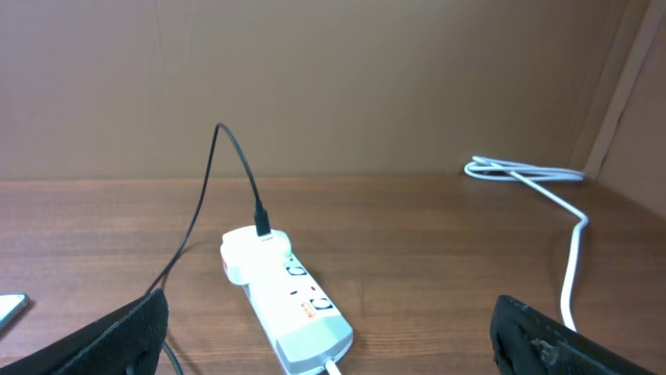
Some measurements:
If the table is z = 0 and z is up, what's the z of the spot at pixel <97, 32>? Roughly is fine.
25 cm
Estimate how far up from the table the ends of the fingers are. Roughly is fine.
19 cm
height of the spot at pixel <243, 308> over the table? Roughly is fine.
0 cm
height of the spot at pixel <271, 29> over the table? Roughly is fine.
25 cm
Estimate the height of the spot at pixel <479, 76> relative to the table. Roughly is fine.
18 cm
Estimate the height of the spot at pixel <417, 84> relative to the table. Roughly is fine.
17 cm
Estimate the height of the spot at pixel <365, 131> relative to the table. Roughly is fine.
8 cm
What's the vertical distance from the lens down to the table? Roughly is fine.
26 cm
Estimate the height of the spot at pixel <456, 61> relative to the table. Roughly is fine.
21 cm
